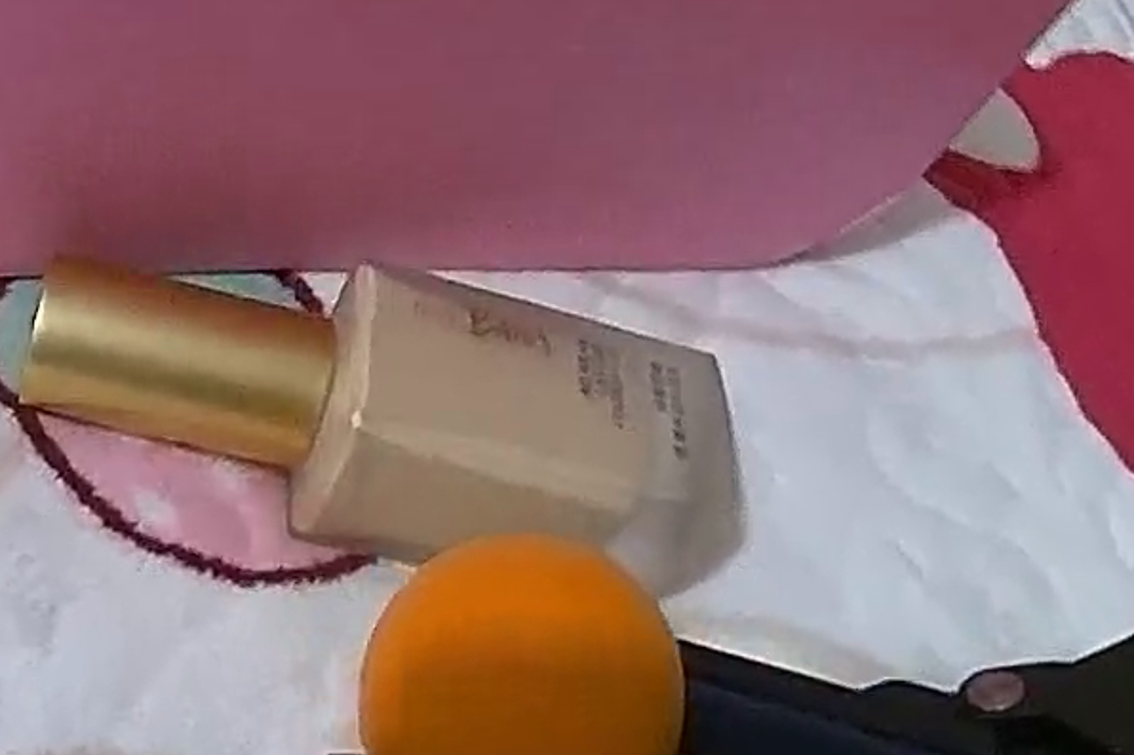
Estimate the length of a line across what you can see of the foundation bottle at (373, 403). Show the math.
True size: about 4.1 cm
Opposite edges: (347, 548), (397, 273)
Apparent size = sqrt((397 - 347)^2 + (548 - 273)^2) = 280 px
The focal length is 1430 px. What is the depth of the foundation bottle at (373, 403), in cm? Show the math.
Depth = focal length * true size / apparent size = 1430 * 4.1 / 280 = 20.9 cm
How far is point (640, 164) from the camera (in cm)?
23.9
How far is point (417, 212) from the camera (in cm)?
23.3
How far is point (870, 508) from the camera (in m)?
0.26
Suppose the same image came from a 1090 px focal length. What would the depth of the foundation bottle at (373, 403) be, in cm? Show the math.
Depth = focal length * true size / apparent size = 1090 * 4.1 / 280 = 16.0 cm
